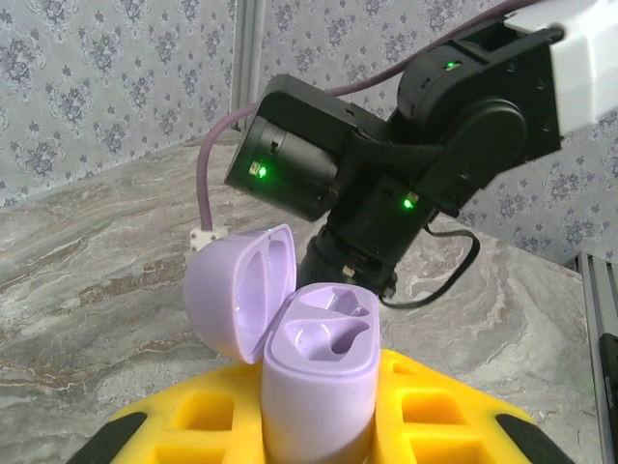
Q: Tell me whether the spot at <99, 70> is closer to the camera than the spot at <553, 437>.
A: no
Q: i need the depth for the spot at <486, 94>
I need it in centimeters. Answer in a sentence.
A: Its depth is about 17.8 centimetres.
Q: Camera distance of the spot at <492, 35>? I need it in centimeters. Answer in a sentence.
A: Its depth is about 20.4 centimetres.
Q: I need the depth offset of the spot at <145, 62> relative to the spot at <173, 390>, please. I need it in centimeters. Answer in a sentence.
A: The gap is 54.2 centimetres.
